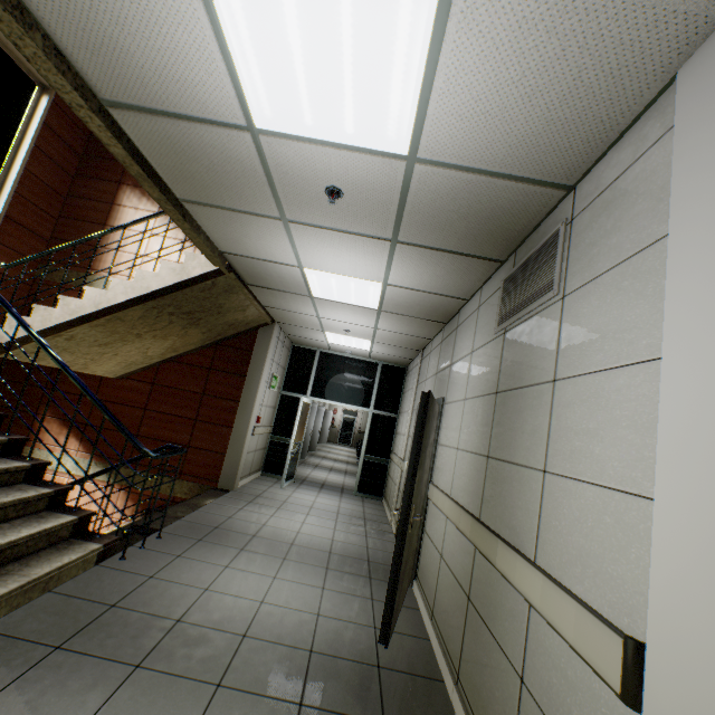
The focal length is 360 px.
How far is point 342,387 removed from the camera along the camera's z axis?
8938 mm

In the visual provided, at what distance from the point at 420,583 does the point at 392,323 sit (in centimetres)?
347

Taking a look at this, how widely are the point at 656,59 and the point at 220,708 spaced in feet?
12.2

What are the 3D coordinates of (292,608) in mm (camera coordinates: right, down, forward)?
(-568, 2180, 3107)

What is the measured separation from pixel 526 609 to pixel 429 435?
77.3 inches

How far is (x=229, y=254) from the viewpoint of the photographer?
4.25m

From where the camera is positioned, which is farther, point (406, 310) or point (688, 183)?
point (406, 310)

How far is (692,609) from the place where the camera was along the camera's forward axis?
965 millimetres

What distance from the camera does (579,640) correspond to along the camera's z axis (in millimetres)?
1315

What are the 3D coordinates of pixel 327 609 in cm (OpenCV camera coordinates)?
(-27, 226, 321)

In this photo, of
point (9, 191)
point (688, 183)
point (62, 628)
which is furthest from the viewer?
point (9, 191)

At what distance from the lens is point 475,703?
2.11m

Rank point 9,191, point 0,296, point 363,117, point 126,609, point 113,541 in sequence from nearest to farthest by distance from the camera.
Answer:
point 363,117 < point 126,609 < point 113,541 < point 0,296 < point 9,191

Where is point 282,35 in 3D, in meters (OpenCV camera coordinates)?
(-0.34, -1.46, 1.62)

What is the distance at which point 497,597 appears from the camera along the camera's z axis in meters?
2.10

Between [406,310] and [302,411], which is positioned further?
[302,411]

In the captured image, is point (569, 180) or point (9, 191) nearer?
point (569, 180)

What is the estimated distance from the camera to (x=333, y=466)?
12688 mm

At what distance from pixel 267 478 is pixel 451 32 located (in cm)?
834

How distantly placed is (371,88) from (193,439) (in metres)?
6.57

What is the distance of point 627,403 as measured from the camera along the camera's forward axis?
1.39 m

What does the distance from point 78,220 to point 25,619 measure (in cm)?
789

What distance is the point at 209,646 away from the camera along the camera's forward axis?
2.43 meters
